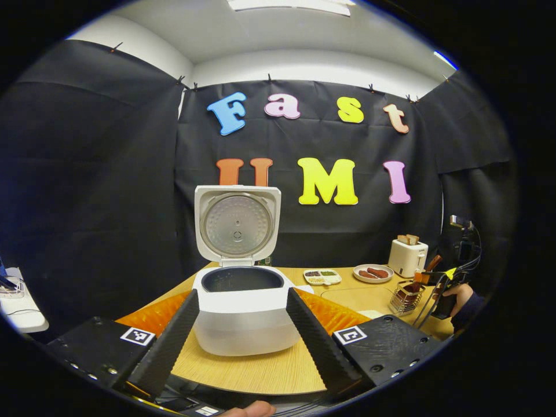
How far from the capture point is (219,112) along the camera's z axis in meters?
0.977

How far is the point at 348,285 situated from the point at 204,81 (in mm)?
1685

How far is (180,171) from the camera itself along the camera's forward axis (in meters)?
0.909

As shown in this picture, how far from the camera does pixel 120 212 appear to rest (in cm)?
60.2

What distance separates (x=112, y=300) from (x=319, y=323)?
3.179 ft

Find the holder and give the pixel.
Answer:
[403, 296]

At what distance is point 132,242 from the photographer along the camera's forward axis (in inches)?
25.50

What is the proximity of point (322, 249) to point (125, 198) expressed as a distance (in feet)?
3.422

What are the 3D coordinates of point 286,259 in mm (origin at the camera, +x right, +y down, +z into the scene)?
(51, 309, 961)

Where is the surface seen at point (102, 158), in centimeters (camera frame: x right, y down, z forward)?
(-75.1, -26.3, 49.6)

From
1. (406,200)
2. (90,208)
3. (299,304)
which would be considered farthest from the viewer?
(406,200)

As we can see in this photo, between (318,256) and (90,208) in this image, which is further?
(318,256)

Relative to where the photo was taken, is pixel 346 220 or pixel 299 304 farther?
pixel 346 220

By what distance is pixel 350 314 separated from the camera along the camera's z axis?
94 mm

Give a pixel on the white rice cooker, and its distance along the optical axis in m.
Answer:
(245, 315), 0.214 m

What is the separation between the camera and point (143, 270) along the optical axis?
2.242 ft

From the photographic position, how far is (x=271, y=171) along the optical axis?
99.0cm

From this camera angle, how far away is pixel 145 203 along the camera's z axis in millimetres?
727

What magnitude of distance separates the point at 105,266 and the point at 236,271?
0.671 meters
